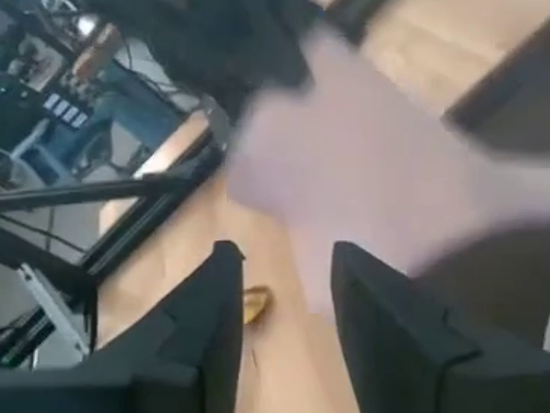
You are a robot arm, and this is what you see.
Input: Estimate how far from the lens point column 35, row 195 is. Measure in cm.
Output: 61.3 cm
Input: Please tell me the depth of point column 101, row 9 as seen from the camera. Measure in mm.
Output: 244 mm
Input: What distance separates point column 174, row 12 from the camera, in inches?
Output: 9.8 in
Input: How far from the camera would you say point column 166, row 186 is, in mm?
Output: 663 mm
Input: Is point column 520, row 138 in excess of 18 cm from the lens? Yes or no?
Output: yes
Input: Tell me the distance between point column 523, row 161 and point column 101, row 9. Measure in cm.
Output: 29.9 cm
